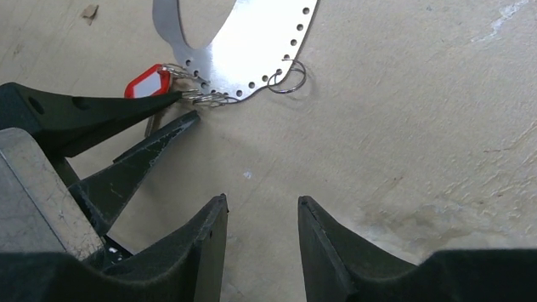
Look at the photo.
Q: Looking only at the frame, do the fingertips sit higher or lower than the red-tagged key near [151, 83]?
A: lower
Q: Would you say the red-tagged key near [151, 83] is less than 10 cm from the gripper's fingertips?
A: no
